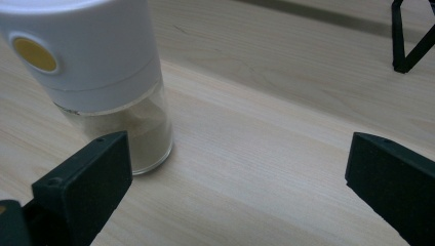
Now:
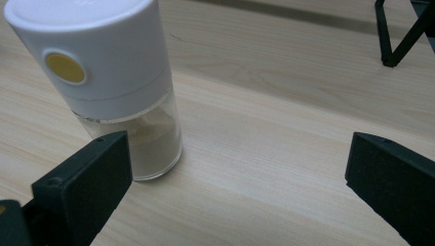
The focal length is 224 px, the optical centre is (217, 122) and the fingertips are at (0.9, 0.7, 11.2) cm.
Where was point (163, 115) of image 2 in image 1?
[152, 109]
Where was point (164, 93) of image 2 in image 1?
[150, 88]
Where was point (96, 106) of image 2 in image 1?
[75, 97]
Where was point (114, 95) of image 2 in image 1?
[93, 87]
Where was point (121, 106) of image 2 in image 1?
[103, 98]
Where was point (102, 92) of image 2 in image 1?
[78, 83]
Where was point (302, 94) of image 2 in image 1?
[304, 96]
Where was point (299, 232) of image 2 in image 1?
[286, 241]
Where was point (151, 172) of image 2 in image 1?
[137, 168]
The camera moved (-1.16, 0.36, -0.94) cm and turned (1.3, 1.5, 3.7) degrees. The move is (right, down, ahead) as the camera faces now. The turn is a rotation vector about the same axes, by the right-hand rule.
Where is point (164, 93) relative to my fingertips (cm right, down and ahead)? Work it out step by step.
Match in image 1: (150, 88)
Lens distortion: small
Without the rotation = (150, 88) rotated by (-1.3, -1.5, -3.7) degrees = (142, 98)
Shift in x = 142 - 164 = -22 px
Pixels from centre = 142 - 217 = -75 px
Depth = (focal length * move right - pixels from centre * move ahead) / shift = (224 * (-1.16) - (-75) * (-0.94)) / (-22) = (-259.84 - 70.5) / (-22) = -330.34 / (-22) = 15.0 cm
Right of the camera = (x - centre x) * depth / focal length = (164 - 217) * 15.0 / 224 = -3.5 cm
Down from the camera = (y - centre y) * depth / focal length = (93 - 122) * 15.0 / 224 = -1.9 cm
From the fingertips = (right, down, depth) - fingertips = (-3.5, -1.9, 15.0) - (0.9, 0.7, 11.2) = (-4.4, -2.6, 3.8) cm
Between the fingers? no
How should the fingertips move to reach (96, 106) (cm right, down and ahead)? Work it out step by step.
Match in image 1: (75, 97)
Lens distortion: small
Without the rotation = (75, 97) rotated by (-1.3, -1.5, -3.7) degrees = (66, 111)
Shift in x = 66 - 96 = -30 px
Pixels from centre = 66 - 217 = -151 px
Depth = (focal length * move right - pixels from centre * move ahead) / shift = (224 * (-1.16) - (-151) * (-0.94)) / (-30) = (-259.84 - 141.94) / (-30) = -401.78 / (-30) = 13.4 cm
Right of the camera = (x - centre x) * depth / focal length = (96 - 217) * 13.4 / 224 = -7.2 cm
Down from the camera = (y - centre y) * depth / focal length = (106 - 122) * 13.4 / 224 = -1.0 cm
From the fingertips = (right, down, depth) - fingertips = (-7.2, -1.0, 13.4) - (0.9, 0.7, 11.2) = (-8.1, -1.7, 2.2) cm
Between the fingers? no
